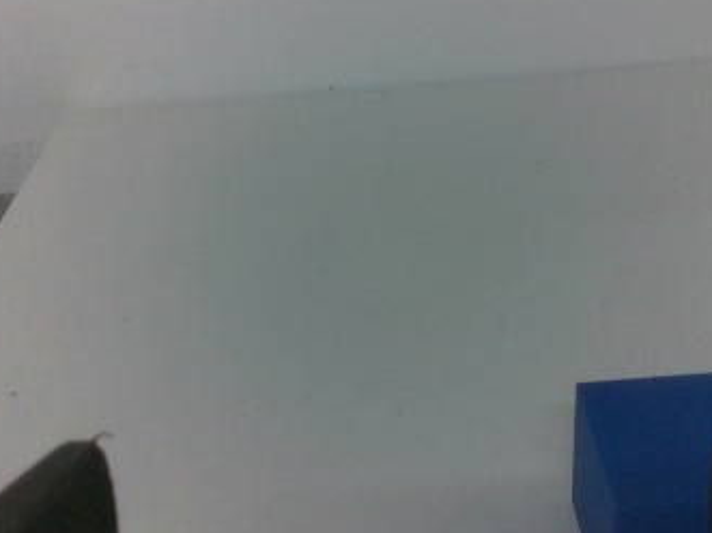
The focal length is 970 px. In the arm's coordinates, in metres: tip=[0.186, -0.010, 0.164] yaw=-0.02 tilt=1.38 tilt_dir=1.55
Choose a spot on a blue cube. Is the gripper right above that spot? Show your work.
Blue cube: pixel (661, 493)
Going straight down, the gripper lands: below the picture
Gap right in the picture ≈ 0.063 m
Gap up in the picture ≈ 0.095 m
Picture right, in the arm's axes = (cos(yaw), sin(yaw)) = (cos(-0.02), sin(-0.02)) = (1.000, -0.020)
Picture up, in the arm's axes = (-sin(yaw), cos(yaw)) = (0.020, 1.000)
Move = gap right × picture right + gap up × picture up = 0.063 × (1.000, -0.020) + 0.095 × (0.020, 1.000) = (0.065, 0.094) m
Target = tip + move = (0.186, -0.010) + (0.065, 0.094) = (0.251, 0.084) m
Distance to move = √(0.065² + 0.094²) = 0.114 m
Lined up (within 0.02 m)? 0.114 ≥ 0.02, so no
